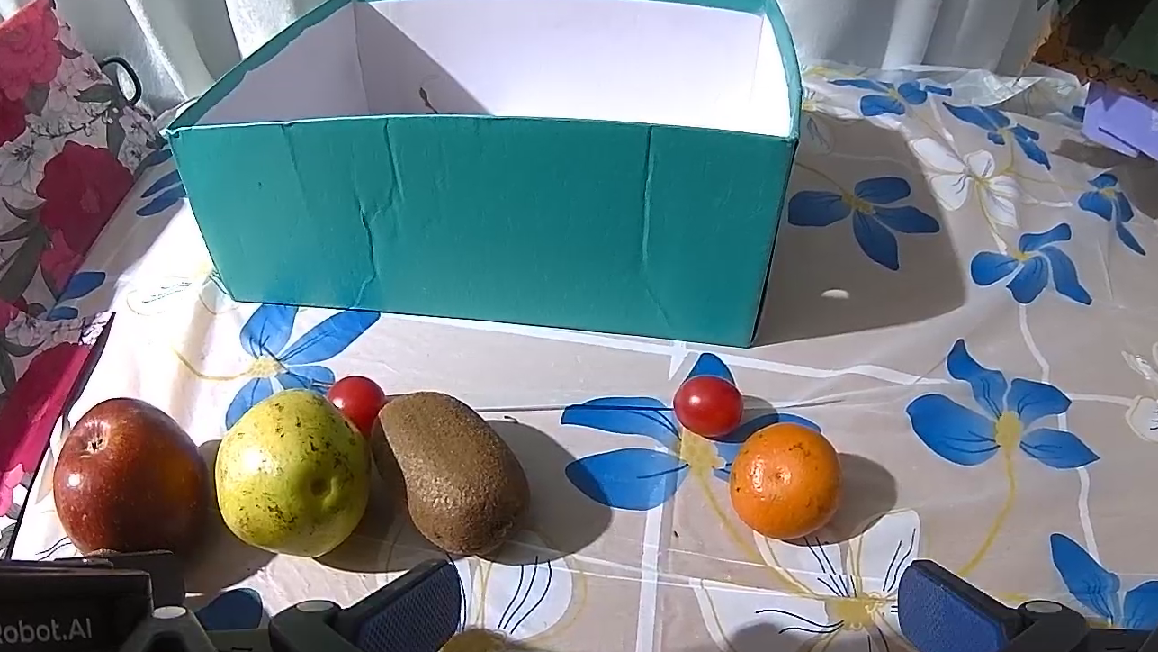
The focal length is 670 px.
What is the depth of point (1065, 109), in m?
0.554
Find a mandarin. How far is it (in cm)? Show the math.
Pixel: (785, 484)
Opposite edges: (785, 422), (785, 538)
Apparent size = 538 − 422 = 116 px
Physical size ≈ 4.2 cm
Depth = focal length × physical size / apparent size = 670 × 4.2 / 116 = 24.3 cm
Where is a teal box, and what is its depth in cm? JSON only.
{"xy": [515, 150], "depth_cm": 23.7}
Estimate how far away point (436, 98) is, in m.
0.425
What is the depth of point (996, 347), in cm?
33.0
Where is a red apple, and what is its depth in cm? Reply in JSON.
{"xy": [130, 480], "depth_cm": 18.5}
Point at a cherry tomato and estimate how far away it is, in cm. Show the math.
Pixel: (710, 402)
Opposite edges: (673, 407), (742, 407)
Apparent size = 742 − 673 = 69 px
Physical size ≈ 2.8 cm
Depth = focal length × physical size / apparent size = 670 × 2.8 / 69 = 27.2 cm
